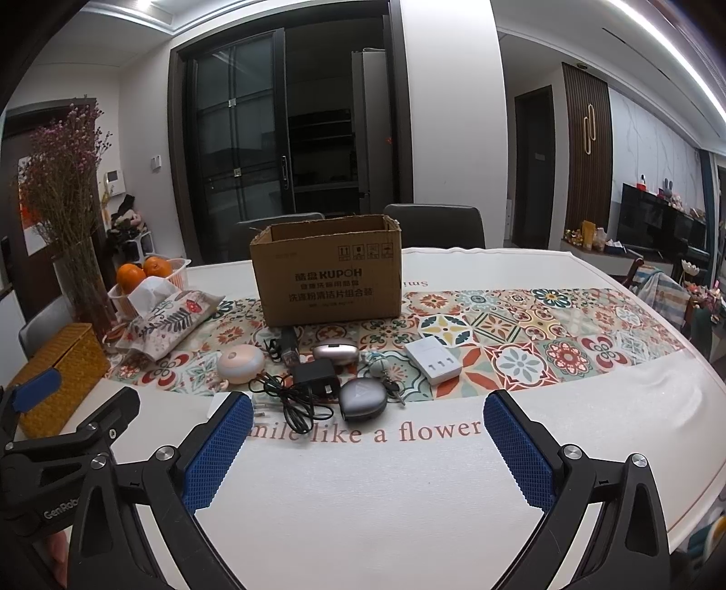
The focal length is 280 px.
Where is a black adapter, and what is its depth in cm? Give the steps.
Position in the image: (318, 376)
Edge pixels: (297, 385), (337, 375)
Span in pixels = sqrt((337 - 297)^2 + (385 - 375)^2) = 41 px
Physical span ≈ 4.7 cm
Depth = focal length * physical span / span in pixels = 280 * 4.7 / 41 = 32.1 cm
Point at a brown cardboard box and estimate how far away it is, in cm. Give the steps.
Position in the image: (321, 271)
Edge pixels: (255, 276), (400, 264)
Span in pixels = sqrt((400 - 255)^2 + (276 - 264)^2) = 145 px
Physical span ≈ 22.6 cm
Depth = focal length * physical span / span in pixels = 280 * 22.6 / 145 = 43.6 cm
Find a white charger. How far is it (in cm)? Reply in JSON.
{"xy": [429, 355], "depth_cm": 35.6}
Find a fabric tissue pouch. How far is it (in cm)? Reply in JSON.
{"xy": [154, 335], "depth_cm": 37.0}
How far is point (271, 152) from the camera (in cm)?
146.2
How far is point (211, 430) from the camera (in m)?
0.08
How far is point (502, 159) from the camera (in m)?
1.34
